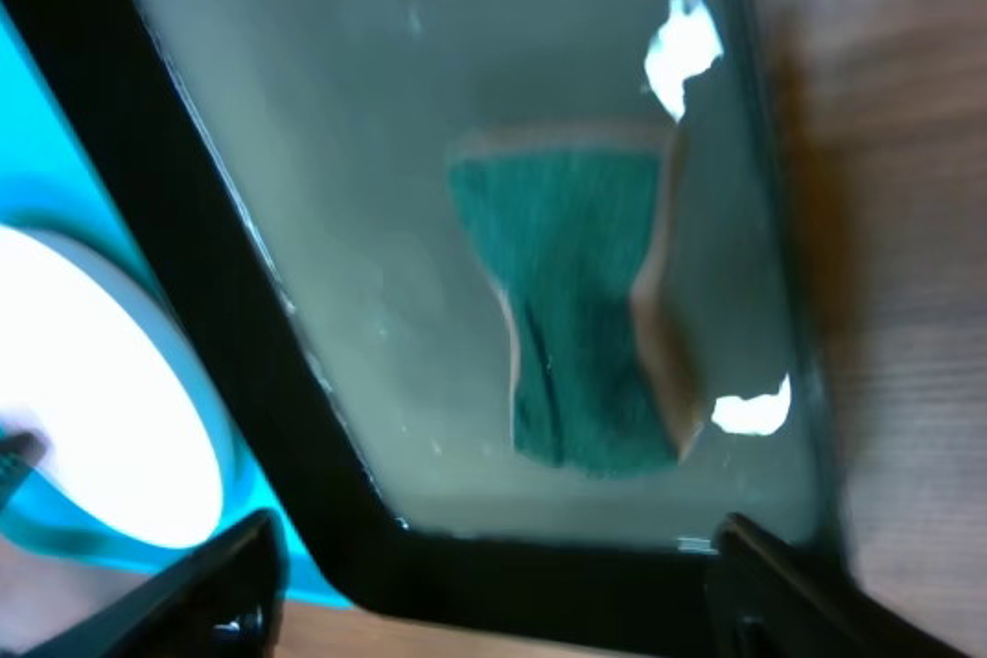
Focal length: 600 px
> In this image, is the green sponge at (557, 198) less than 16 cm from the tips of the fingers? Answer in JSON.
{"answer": true}
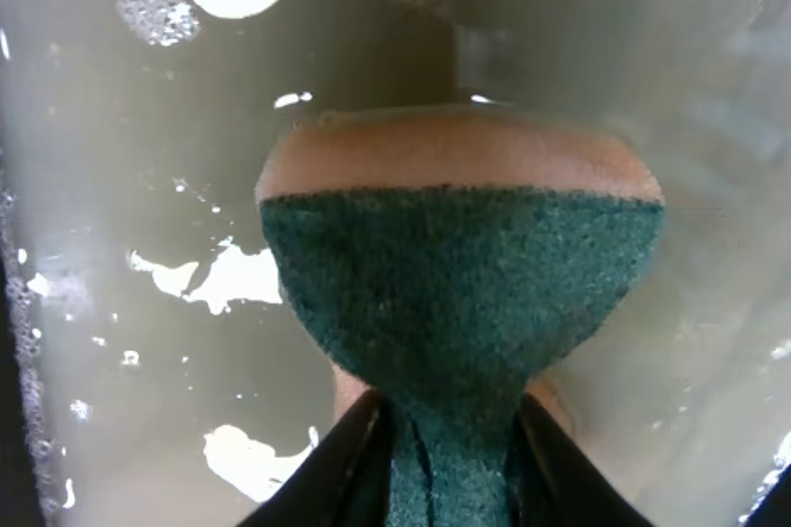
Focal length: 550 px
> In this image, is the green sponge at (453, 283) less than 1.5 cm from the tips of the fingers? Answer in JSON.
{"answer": false}
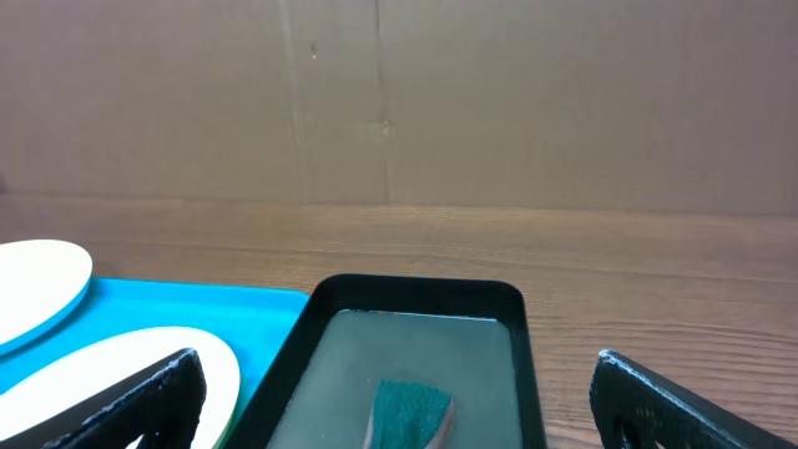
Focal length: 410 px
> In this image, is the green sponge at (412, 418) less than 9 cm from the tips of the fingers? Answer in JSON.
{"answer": false}
